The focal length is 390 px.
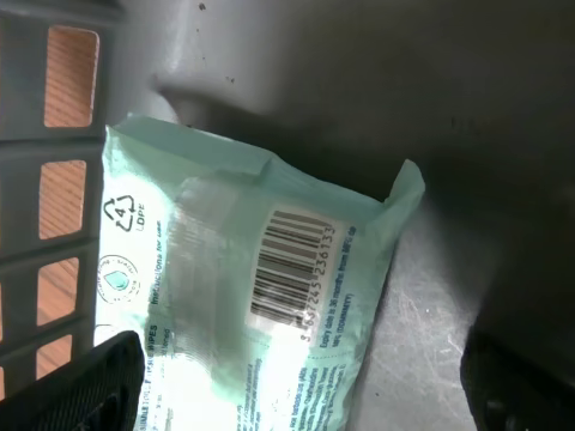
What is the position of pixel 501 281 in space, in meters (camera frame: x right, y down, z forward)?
(0.049, 0.015, 0.087)

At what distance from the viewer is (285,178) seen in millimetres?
89

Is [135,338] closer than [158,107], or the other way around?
[135,338]

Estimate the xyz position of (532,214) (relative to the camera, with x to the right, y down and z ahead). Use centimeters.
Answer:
(5.2, 0.0, 8.0)

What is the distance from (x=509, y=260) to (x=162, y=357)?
0.087m

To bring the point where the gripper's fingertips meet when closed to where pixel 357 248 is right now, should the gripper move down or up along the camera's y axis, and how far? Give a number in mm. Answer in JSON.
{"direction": "up", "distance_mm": 27}

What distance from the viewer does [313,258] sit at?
0.259ft

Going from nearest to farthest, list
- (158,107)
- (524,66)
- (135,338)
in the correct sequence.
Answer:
1. (524,66)
2. (135,338)
3. (158,107)

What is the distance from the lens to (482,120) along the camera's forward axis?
0.081m

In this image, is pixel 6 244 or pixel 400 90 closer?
pixel 400 90

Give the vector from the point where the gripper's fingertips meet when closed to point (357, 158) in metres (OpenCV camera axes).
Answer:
(0.015, -0.048, 0.001)

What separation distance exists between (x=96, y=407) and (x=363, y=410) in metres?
0.073

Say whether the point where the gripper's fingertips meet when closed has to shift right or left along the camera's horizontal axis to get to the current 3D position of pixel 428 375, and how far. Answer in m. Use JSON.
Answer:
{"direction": "right", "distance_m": 0.035}

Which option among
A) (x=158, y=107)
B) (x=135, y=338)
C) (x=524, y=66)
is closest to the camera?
(x=524, y=66)

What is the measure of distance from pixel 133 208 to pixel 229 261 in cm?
2.9

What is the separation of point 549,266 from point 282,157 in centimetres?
6.8

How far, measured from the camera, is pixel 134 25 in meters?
0.107

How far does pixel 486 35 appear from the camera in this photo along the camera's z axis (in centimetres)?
7.6

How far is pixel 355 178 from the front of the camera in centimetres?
9.8

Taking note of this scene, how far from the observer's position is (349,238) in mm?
78

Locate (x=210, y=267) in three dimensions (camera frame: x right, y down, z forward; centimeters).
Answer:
(-1.7, 1.1, 8.6)

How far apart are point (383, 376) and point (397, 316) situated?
0.067ft

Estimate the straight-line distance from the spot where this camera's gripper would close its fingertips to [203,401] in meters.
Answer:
0.027

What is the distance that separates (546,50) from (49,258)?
0.141 metres

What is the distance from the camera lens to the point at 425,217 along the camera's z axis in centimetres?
9.2

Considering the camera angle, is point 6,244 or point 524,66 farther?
point 6,244

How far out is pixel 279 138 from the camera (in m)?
0.105
